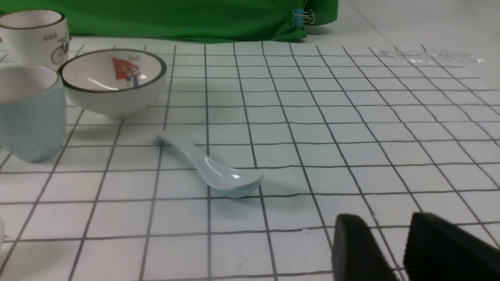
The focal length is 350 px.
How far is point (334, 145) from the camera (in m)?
0.398
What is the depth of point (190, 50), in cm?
57.6
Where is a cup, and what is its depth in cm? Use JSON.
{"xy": [25, 139], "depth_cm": 31.6}
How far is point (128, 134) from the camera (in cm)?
38.7
